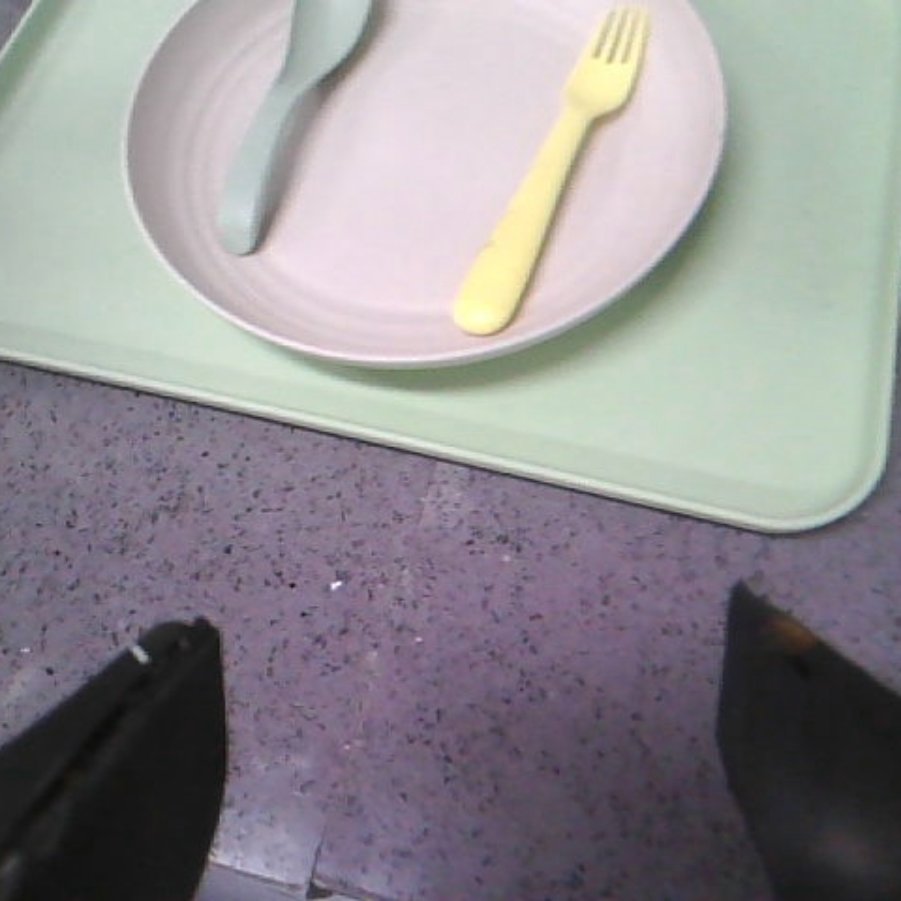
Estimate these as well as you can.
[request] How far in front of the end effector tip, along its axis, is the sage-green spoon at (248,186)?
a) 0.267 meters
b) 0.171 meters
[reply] a
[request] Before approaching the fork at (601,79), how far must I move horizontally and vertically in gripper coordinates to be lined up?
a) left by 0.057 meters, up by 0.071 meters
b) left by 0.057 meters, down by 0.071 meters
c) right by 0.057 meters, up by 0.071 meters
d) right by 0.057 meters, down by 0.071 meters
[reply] c
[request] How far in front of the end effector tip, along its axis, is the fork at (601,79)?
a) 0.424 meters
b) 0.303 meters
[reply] b
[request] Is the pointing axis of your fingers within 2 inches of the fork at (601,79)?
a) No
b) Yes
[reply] a
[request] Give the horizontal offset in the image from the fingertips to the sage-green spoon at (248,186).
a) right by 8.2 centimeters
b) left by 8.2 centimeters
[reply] b
